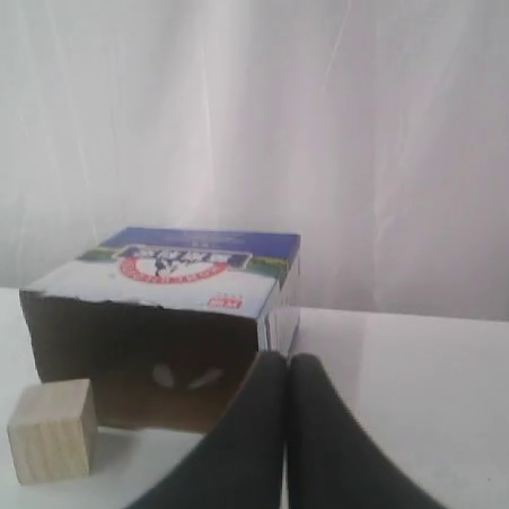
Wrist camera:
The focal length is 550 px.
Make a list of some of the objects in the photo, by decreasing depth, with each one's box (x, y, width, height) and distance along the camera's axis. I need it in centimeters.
- open cardboard box: [20, 228, 280, 204]; 53.0 cm
- wooden block: [8, 379, 89, 105]; 47.9 cm

